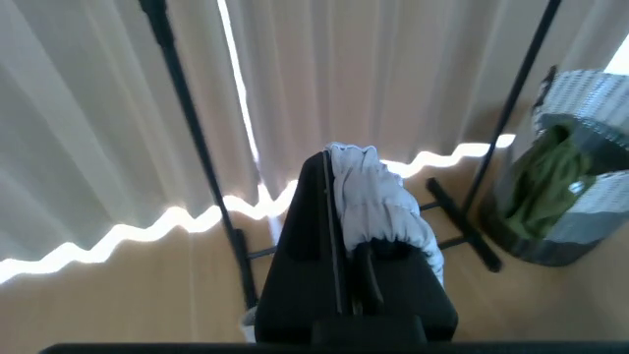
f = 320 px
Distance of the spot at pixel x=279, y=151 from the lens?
~103.6 cm.
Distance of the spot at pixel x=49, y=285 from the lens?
~96.7 cm.
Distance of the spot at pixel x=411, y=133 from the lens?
~111.8 cm.
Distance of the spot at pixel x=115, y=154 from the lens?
~88.1 cm.
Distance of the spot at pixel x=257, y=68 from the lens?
~83.4 cm.
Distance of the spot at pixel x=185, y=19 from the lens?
~71.4 cm.
